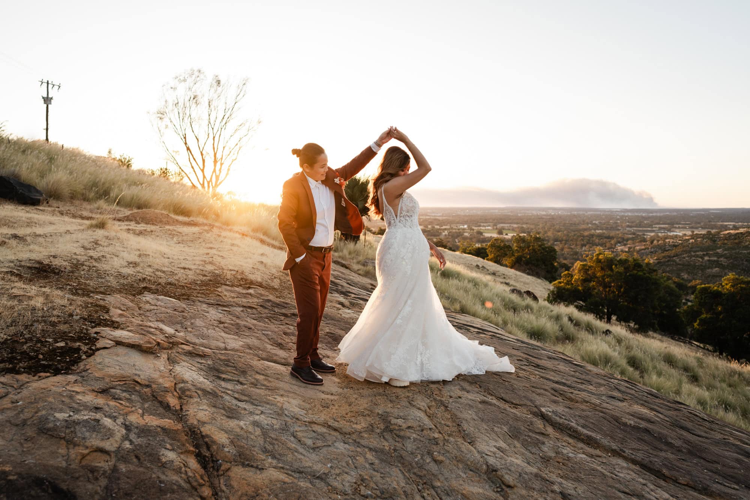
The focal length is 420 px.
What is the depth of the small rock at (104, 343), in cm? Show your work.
Edges: (95, 345), (115, 343)
Actual size ≈ 15.8 cm
Apparent size = √((115 - 95)² + (345 - 343)²) = 20 px
Distance from the camera = focal length × actual size / apparent size = 420 × 15.8 / 20 = 331.8 cm
